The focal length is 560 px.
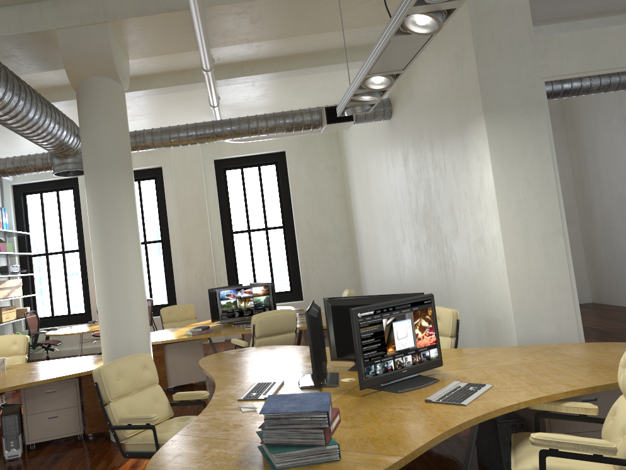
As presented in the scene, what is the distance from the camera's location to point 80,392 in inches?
223

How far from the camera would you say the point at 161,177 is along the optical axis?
1213 centimetres

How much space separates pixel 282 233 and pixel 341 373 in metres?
16.0

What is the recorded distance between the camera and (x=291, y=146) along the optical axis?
1232cm

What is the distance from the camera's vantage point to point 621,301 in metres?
12.0

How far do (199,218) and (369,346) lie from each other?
8.61m

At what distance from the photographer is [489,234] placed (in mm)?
5755

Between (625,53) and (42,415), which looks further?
(625,53)

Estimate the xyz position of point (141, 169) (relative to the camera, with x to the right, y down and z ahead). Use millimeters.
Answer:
(-3807, -1481, 12054)

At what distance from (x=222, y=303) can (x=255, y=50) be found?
3.57m

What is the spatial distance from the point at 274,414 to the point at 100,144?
3.86m

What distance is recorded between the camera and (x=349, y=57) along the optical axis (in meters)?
8.19

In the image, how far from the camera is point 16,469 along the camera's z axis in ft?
15.3

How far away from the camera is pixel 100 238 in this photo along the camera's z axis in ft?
17.6

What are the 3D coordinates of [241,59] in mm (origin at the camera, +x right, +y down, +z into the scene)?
(-985, -2438, 7712)

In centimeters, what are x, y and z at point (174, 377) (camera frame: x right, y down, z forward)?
(-186, 193, 738)

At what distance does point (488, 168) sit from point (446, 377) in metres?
2.37

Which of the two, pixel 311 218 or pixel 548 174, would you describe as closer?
pixel 548 174

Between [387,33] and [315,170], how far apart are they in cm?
889

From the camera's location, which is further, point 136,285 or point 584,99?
point 584,99

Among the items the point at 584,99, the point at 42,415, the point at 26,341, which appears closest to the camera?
the point at 42,415

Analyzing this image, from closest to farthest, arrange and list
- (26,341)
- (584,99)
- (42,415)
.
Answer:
(42,415) → (26,341) → (584,99)

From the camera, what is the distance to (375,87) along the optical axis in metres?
4.44
